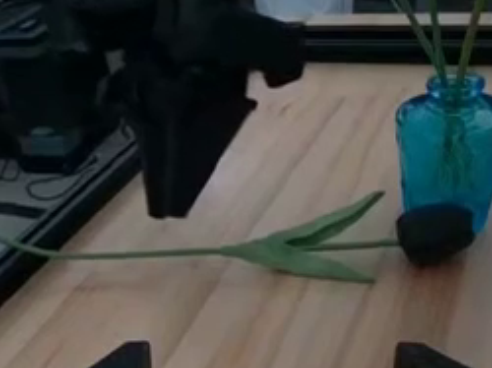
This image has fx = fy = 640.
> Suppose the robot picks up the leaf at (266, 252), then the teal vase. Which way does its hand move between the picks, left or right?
Right
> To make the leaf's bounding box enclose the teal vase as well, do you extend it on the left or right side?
Right
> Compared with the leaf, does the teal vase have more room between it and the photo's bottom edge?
Yes
